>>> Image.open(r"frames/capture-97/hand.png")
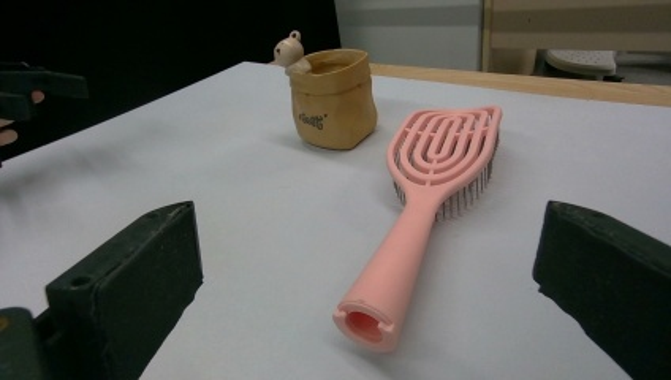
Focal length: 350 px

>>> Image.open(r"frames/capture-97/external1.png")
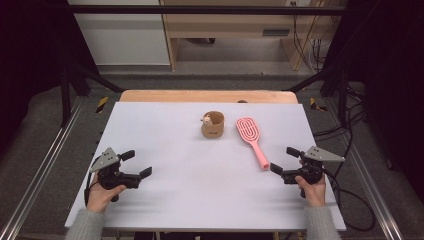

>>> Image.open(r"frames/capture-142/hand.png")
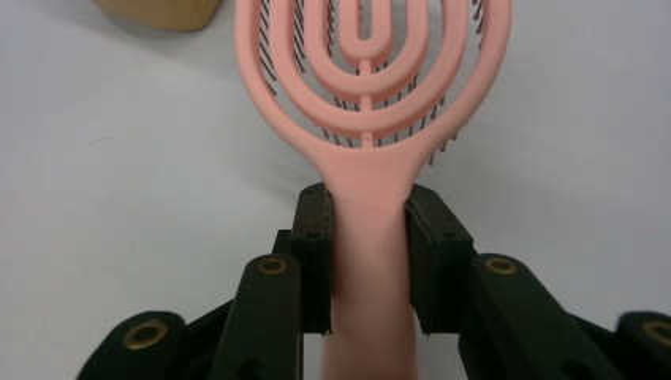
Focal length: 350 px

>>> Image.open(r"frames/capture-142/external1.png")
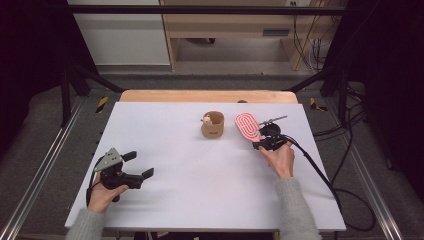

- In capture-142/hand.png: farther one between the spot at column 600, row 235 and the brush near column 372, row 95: spot at column 600, row 235
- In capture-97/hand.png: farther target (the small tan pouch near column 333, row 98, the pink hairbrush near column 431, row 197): small tan pouch
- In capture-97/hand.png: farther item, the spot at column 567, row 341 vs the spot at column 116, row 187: spot at column 116, row 187
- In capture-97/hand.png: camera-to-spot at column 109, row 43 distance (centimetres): 93.1
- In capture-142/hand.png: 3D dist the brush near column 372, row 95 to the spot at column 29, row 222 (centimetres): 16.8
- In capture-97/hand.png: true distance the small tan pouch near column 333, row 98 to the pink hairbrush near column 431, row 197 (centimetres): 13.6
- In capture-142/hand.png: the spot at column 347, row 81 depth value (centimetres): 7.7
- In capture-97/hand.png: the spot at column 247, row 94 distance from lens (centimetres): 54.0
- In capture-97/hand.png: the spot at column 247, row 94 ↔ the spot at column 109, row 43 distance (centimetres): 66.5
